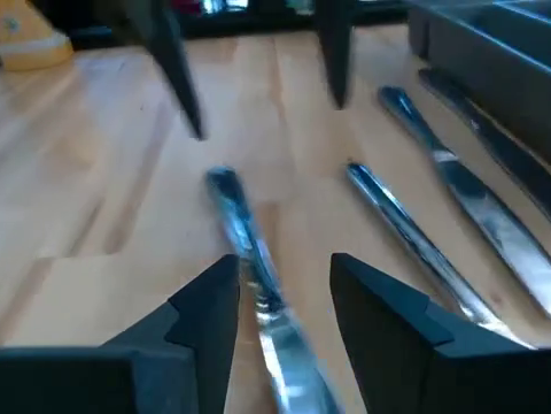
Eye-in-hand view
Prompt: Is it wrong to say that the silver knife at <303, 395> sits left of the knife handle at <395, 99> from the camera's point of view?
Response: no

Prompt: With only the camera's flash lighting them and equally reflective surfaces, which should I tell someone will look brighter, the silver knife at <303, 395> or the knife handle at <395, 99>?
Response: the silver knife

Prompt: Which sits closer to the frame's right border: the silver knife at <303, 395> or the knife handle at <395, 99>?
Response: the knife handle

